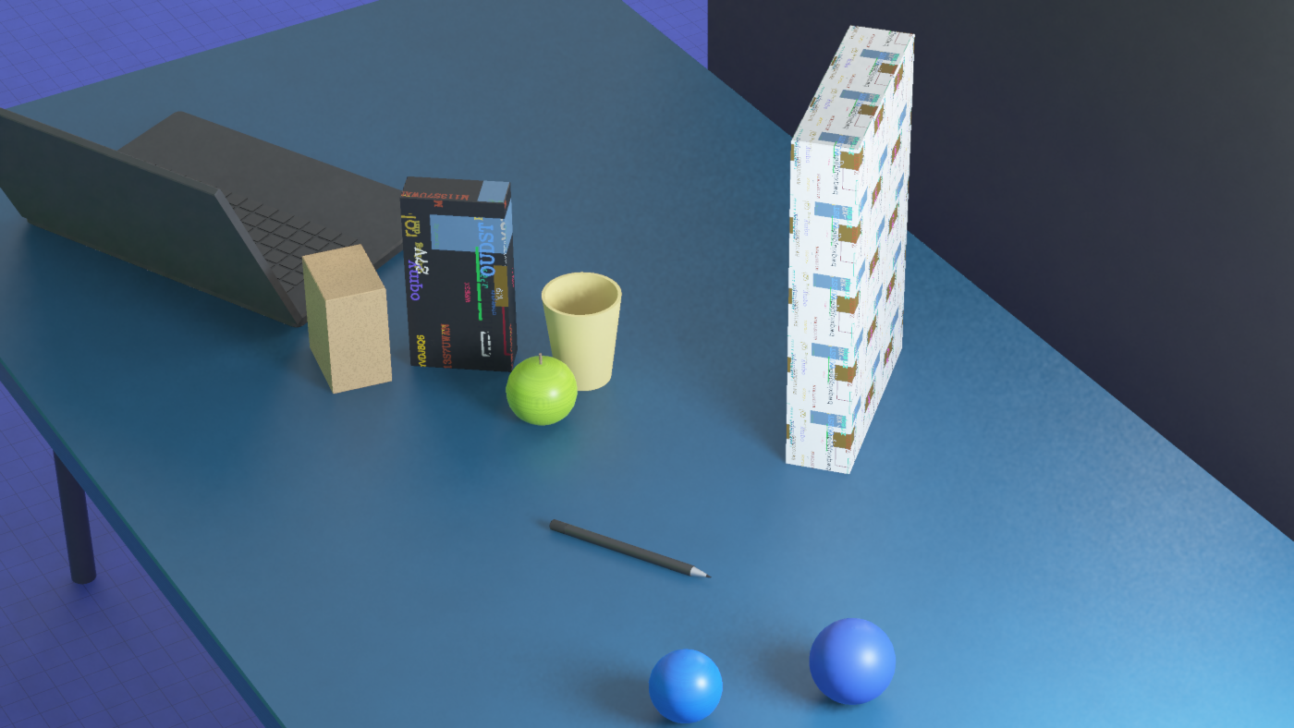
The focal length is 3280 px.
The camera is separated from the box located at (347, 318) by 285 centimeters.
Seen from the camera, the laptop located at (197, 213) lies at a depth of 286 centimeters.
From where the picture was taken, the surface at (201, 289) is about 302 centimeters away.
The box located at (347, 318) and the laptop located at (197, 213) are 16 centimeters apart.
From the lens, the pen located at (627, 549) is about 269 centimeters away.
